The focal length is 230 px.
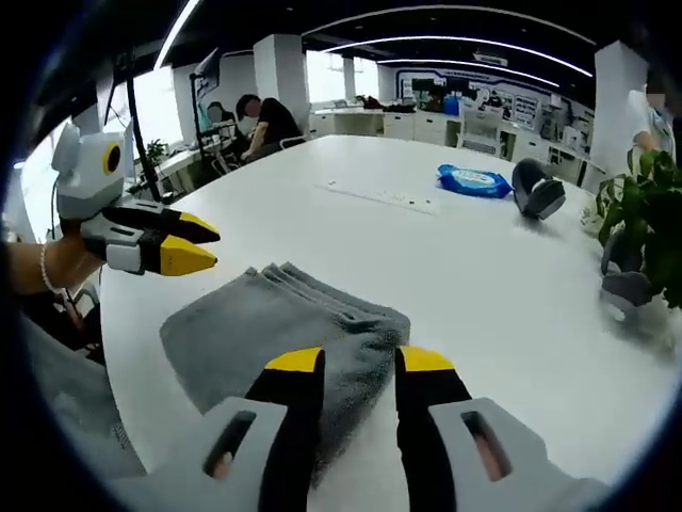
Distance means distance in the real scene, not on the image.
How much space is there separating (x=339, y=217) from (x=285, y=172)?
1.144 feet

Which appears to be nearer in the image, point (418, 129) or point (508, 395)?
point (508, 395)

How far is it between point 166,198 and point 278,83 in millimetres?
4240

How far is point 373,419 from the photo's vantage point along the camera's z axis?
0.140 meters

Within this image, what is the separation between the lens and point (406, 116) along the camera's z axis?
2310 millimetres

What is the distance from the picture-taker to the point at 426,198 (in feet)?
1.406

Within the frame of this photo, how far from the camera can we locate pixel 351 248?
1.044 feet

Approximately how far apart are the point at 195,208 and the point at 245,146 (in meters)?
2.033

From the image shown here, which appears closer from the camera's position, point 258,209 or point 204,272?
point 204,272

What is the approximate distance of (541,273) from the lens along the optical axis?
0.242 meters

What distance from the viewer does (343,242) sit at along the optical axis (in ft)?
1.077

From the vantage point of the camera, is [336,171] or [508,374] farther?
[336,171]

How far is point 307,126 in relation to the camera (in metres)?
2.158

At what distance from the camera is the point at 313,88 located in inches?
165.94

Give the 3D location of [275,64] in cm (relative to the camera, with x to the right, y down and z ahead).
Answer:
(-147.5, -353.4, 303.9)

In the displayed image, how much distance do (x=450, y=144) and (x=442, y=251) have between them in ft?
8.410

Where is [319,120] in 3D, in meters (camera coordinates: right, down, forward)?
(-0.497, -1.925, 2.943)

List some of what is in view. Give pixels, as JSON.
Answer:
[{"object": "towel", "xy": [266, 331]}]
